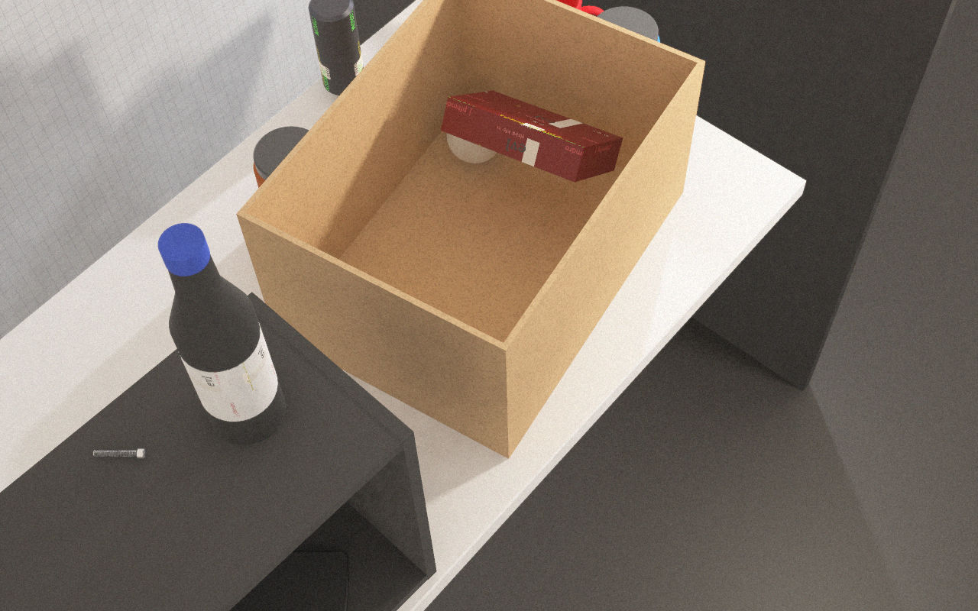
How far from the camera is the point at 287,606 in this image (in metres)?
1.210

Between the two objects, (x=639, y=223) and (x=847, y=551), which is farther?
(x=847, y=551)

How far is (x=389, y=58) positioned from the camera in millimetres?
1339

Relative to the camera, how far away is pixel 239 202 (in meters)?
1.498

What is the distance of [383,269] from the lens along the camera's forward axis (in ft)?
4.716

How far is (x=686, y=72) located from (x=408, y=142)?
0.340 metres

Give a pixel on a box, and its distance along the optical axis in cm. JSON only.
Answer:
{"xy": [532, 134], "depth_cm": 133.3}

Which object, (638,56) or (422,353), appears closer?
(422,353)

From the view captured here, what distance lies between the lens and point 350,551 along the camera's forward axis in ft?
4.094

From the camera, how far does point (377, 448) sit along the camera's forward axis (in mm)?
985

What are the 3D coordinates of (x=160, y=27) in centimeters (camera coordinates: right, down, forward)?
(-44.8, -37.9, 173.2)

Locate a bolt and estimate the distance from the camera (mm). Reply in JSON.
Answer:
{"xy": [137, 454], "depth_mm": 980}

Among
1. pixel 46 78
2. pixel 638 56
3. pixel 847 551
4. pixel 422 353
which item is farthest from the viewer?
pixel 847 551

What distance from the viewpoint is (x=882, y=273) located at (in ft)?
8.123

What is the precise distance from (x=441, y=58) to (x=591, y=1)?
2.012ft

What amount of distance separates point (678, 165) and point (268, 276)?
46.5 centimetres

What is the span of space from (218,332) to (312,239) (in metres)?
0.511

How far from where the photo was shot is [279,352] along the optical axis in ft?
3.393

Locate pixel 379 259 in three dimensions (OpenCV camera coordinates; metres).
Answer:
(-0.125, -0.053, 1.446)
